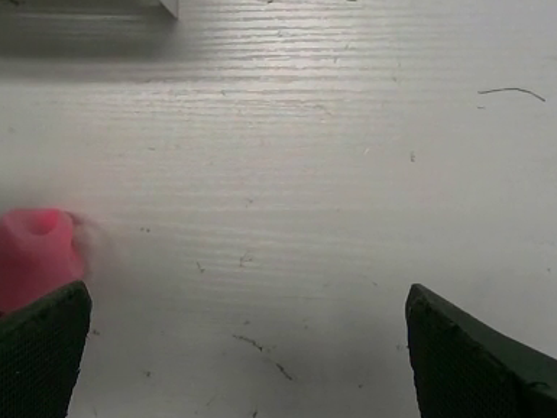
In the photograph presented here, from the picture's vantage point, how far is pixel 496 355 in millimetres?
97

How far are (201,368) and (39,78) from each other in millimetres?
154

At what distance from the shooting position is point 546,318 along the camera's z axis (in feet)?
0.851

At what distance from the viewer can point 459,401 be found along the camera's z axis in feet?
0.350

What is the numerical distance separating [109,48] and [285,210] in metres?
0.108

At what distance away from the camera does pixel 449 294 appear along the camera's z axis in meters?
0.260

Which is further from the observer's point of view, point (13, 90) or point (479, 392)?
point (13, 90)

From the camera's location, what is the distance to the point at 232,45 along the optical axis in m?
0.255

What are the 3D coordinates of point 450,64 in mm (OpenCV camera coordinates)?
(75, -63, 252)

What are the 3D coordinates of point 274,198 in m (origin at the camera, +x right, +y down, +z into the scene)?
(-0.002, -0.004, 0.260)

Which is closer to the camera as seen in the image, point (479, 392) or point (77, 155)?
point (479, 392)

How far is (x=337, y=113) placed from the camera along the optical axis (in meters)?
0.255

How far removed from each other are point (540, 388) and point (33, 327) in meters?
0.094

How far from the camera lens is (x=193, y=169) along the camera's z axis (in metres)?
0.260

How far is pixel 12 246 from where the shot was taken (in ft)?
0.754

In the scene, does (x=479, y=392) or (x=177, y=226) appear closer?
(x=479, y=392)

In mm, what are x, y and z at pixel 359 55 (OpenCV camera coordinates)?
(36, -67, 253)

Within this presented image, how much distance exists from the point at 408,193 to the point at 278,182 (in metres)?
0.059

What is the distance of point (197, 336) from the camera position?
0.267 meters

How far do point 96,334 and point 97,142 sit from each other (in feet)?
0.301

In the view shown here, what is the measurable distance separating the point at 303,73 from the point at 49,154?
122 millimetres
